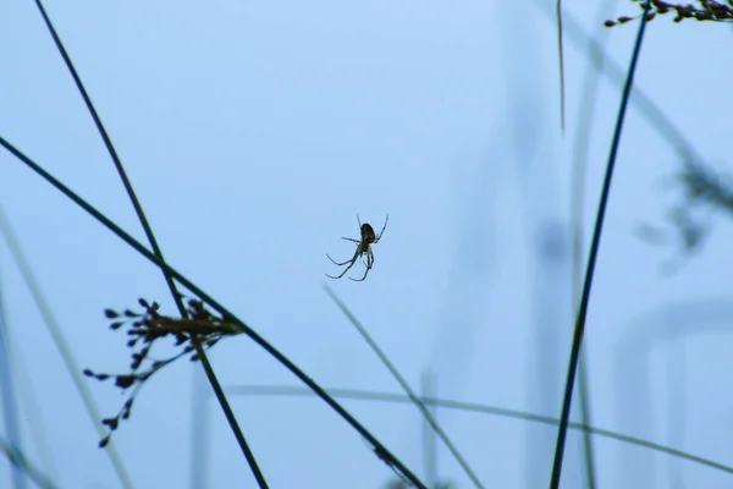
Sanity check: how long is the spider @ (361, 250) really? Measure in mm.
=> roughly 18 millimetres
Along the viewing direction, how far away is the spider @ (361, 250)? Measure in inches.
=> roughly 12.3 inches
